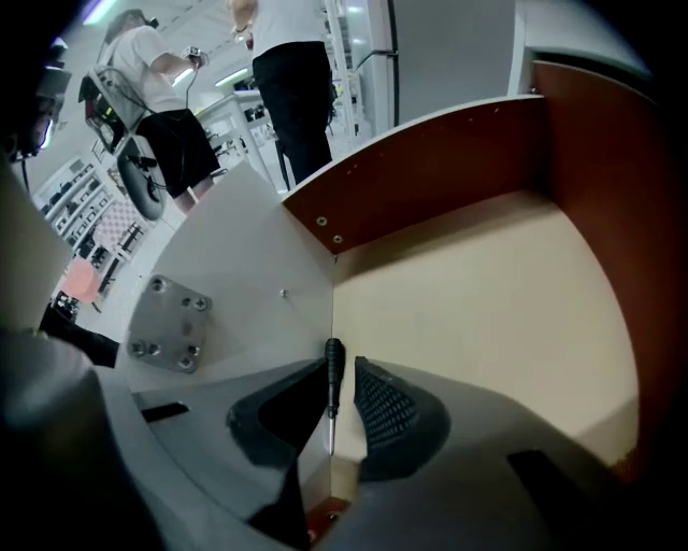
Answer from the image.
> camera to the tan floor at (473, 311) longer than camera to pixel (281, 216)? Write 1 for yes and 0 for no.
0
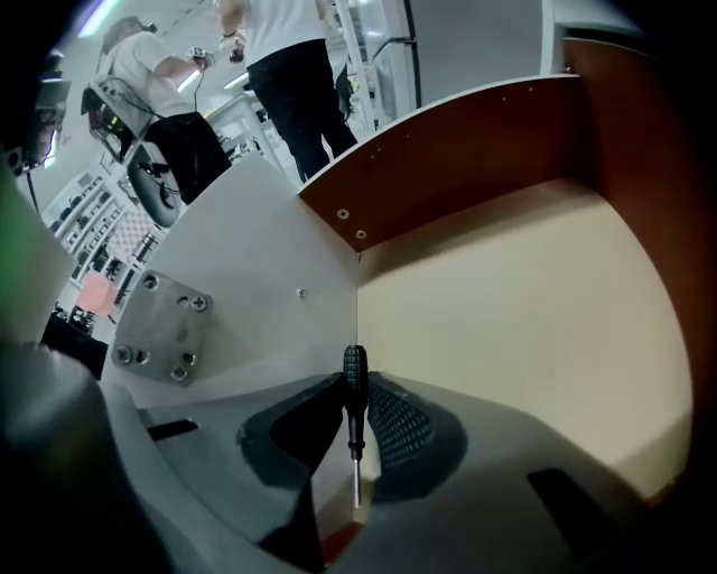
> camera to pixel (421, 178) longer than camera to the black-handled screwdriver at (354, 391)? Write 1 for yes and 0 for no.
1
